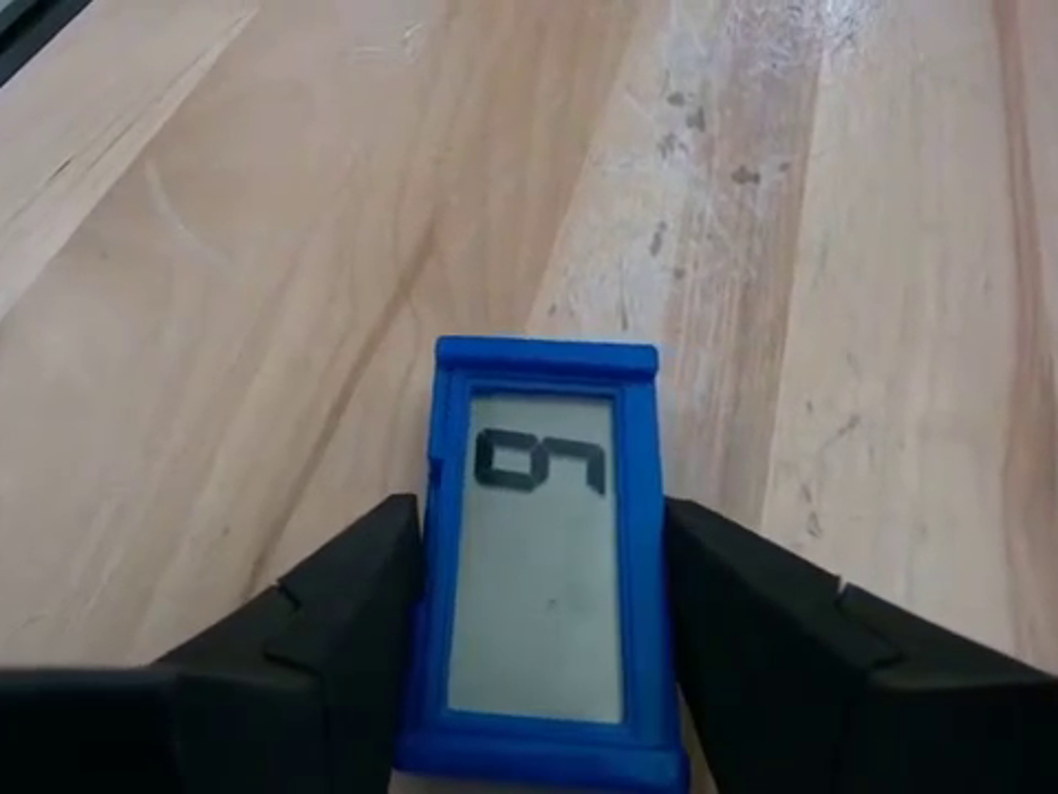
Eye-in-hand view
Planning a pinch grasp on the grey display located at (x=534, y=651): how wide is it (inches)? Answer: Probably around 0.8 in.
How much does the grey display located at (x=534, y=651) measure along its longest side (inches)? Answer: Probably 1.7 in.
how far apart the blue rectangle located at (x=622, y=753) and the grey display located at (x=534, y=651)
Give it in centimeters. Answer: They're about 1.5 cm apart.
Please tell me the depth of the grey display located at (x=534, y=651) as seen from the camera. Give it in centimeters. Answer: It's roughly 9.0 cm from the lens.
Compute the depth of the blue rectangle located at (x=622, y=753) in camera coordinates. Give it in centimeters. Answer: Its depth is about 8.2 cm.
